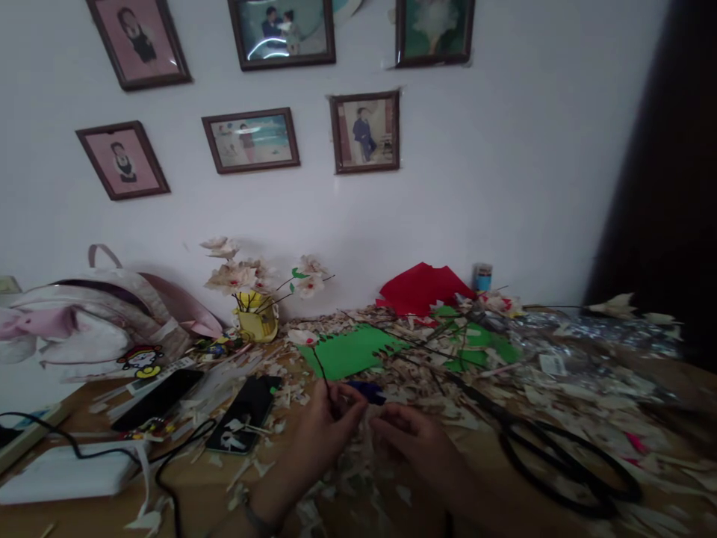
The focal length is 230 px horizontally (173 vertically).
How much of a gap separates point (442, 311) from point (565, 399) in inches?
11.18

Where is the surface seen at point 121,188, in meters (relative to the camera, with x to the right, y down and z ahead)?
(-0.586, -0.265, 0.481)

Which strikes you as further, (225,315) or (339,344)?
(225,315)

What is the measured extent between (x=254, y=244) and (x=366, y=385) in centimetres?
50.2

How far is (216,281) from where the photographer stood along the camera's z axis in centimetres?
34.5

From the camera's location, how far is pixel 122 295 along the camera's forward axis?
0.455m

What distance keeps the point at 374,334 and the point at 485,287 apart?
0.363 m

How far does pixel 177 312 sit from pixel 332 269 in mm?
486

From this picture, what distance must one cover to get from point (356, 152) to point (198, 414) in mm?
771

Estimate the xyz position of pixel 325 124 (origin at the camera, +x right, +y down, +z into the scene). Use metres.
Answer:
(-0.076, -0.440, 0.522)

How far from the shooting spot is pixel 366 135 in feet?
1.782

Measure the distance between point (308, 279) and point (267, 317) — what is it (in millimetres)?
180

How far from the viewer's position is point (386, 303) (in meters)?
0.637

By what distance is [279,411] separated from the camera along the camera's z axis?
1.247ft

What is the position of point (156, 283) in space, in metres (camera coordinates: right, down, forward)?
(-0.578, 0.058, 0.579)

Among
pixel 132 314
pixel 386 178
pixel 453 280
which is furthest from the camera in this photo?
pixel 453 280

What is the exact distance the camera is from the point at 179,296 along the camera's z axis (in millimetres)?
607

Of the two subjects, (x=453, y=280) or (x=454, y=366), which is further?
(x=453, y=280)

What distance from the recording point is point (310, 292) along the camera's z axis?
0.534 meters

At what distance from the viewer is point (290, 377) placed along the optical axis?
460 millimetres

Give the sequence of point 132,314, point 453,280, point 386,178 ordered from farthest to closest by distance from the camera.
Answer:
point 453,280 → point 386,178 → point 132,314

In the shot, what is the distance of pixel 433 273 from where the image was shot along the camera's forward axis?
0.713 meters

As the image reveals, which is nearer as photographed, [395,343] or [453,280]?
[395,343]
